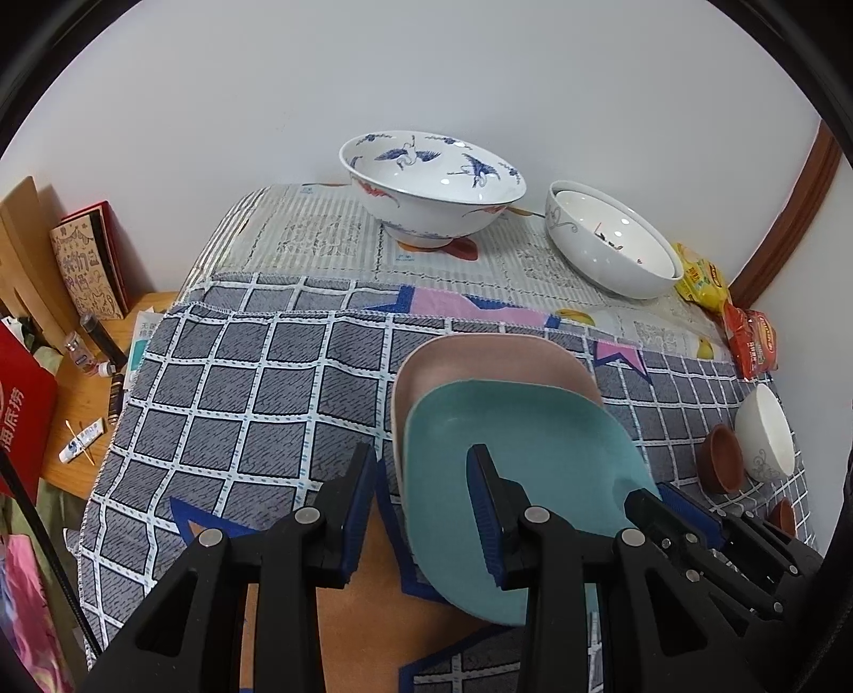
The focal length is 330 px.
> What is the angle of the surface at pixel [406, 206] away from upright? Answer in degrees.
24°
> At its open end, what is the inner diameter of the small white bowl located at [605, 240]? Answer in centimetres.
19 centimeters
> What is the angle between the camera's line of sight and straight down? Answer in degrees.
41°
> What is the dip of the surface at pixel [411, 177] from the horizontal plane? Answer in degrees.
48°
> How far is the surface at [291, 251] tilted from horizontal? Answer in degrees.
0°
